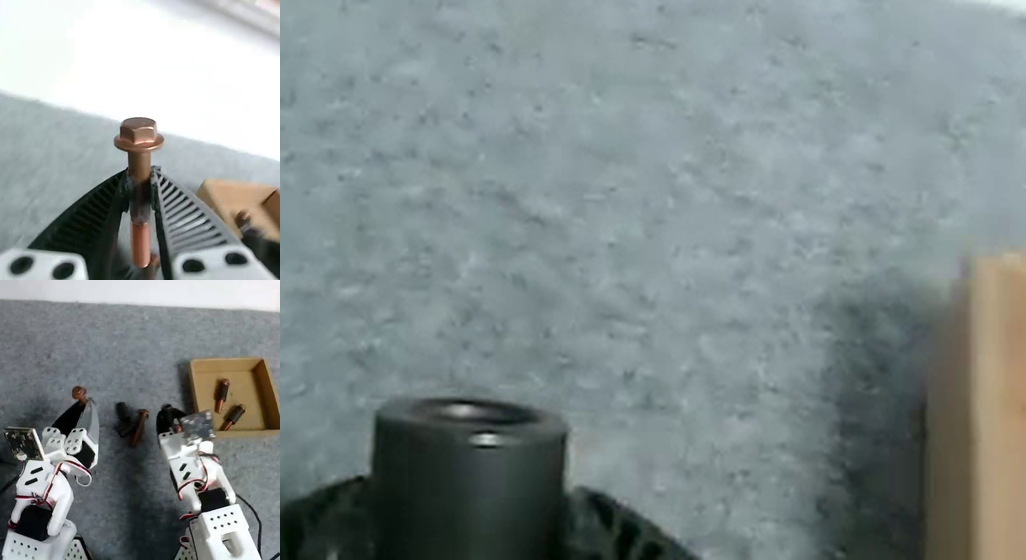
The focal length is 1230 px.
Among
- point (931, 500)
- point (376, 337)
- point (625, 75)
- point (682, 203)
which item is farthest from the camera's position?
point (625, 75)

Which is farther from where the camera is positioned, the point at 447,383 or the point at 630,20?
the point at 630,20

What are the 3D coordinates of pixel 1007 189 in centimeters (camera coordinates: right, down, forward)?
(9.6, -2.5, 34.9)

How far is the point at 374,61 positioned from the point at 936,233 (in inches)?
6.49

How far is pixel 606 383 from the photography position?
275mm

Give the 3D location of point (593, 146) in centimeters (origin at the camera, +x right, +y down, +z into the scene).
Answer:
(-1.6, -3.7, 33.8)

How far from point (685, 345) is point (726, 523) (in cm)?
4.9

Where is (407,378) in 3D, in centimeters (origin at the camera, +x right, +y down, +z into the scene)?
(-5.4, 2.2, 26.7)

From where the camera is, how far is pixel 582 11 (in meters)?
0.39

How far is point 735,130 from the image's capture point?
353mm

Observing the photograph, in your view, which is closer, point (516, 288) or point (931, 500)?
point (931, 500)

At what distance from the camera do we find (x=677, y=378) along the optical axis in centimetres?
28.0

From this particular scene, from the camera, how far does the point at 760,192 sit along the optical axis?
33.4cm

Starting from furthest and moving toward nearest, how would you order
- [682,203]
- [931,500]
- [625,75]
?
[625,75] > [682,203] > [931,500]

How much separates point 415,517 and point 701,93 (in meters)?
0.27

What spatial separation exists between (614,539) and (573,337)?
6.80 inches

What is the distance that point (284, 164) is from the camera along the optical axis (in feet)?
1.03

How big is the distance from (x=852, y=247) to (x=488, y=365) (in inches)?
4.08

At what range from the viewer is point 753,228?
32.3 centimetres

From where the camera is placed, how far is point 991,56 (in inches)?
15.72

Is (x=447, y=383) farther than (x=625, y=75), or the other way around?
(x=625, y=75)

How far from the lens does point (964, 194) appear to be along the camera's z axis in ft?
1.13

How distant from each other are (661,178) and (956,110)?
0.10 metres
